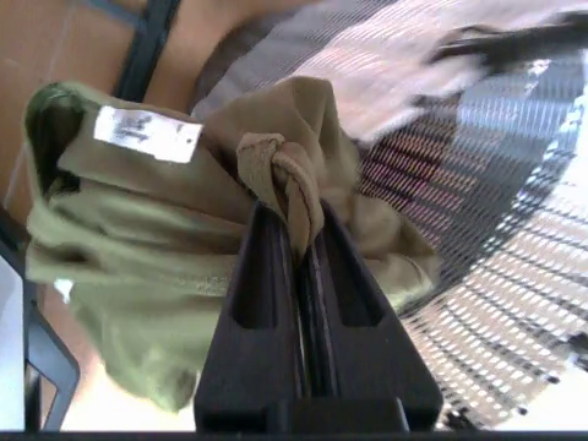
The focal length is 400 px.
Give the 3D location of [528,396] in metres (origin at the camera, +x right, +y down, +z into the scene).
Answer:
(0.188, 0.142, 0.336)

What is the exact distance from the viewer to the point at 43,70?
47.5 cm

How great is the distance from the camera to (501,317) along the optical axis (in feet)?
1.297

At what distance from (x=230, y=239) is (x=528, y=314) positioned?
13.79 inches

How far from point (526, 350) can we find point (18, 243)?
0.463m

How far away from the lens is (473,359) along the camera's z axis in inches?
14.76

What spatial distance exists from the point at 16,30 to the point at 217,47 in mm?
246

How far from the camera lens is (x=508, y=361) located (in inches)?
14.21

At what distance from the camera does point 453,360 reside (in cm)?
38.1

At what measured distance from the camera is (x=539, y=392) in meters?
0.336

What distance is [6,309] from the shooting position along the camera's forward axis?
0.340m

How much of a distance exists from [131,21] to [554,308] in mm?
566

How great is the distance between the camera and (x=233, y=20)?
1.788 feet

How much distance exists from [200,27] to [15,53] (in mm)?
231

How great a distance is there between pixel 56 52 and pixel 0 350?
0.354m

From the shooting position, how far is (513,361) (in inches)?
14.14

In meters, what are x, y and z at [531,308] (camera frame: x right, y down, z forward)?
(0.222, 0.082, 0.392)

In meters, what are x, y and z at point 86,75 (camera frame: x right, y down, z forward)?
(-0.270, -0.189, 0.499)
